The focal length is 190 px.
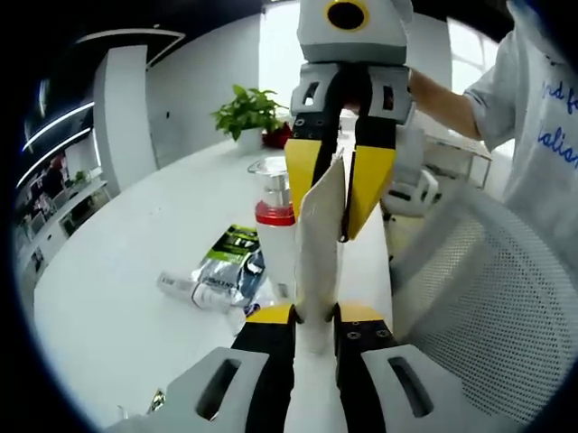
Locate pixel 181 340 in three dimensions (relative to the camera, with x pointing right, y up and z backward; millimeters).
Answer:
(-154, -145, -163)

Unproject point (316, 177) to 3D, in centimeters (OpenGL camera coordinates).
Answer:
(0.5, 2.3, -9.5)

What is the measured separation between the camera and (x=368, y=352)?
2.29 inches

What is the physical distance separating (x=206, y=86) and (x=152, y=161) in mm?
1322

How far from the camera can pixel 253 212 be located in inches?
15.93

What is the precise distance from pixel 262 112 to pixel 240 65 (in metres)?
1.697

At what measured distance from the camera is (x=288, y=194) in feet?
0.499

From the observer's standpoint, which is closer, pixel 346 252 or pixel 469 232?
pixel 469 232

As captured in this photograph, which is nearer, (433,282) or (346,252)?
(433,282)

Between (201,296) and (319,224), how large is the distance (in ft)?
0.666

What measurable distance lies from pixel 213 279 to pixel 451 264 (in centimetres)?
32.0

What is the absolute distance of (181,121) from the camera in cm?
203.0

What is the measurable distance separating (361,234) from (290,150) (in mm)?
265

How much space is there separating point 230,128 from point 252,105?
16.0 cm

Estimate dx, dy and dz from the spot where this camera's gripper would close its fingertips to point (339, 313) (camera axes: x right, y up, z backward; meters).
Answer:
(0.019, 0.003, 0.034)

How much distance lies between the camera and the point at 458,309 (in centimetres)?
14.4

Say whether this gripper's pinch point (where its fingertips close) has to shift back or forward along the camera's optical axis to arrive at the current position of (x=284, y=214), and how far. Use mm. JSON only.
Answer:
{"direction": "forward", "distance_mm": 29}

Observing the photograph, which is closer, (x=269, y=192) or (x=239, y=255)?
(x=269, y=192)

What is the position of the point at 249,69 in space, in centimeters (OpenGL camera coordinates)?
(-68.9, 183.1, -165.9)

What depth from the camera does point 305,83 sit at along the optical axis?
0.361ft

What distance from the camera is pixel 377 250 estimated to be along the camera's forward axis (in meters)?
0.296

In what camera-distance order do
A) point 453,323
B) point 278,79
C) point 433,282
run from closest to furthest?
point 453,323
point 433,282
point 278,79

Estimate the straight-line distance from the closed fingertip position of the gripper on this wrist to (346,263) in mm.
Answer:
164

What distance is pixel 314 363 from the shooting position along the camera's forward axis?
0.156m

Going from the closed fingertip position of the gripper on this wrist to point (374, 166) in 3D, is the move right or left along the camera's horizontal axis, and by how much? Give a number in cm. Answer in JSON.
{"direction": "right", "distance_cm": 3.5}

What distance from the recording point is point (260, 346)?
0.211 feet

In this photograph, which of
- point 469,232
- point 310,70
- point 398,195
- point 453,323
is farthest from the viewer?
point 398,195
